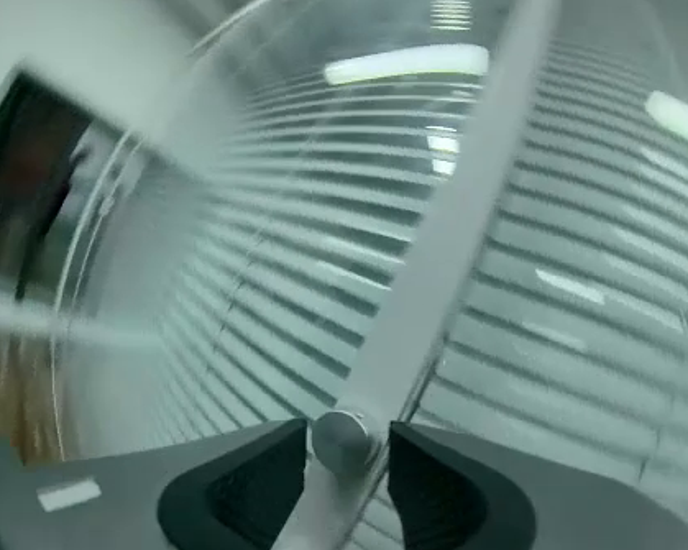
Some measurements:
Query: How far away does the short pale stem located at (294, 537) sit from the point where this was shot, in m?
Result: ~0.108 m
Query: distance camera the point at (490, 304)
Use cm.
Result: ~12.3 cm
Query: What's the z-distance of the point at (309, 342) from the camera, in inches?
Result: ~6.9 in
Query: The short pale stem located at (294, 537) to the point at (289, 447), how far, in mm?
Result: ~113 mm
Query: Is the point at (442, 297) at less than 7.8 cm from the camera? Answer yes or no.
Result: No
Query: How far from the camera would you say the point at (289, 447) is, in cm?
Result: ~7.7 cm
